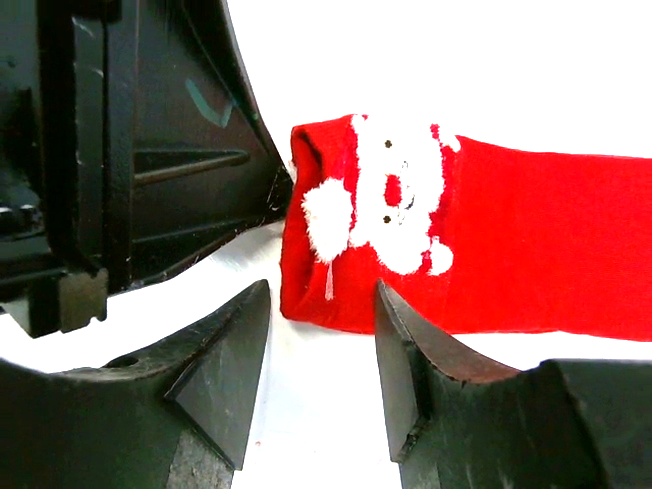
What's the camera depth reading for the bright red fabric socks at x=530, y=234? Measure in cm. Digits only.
15.7
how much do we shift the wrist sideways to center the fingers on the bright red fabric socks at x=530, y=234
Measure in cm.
8.2 right
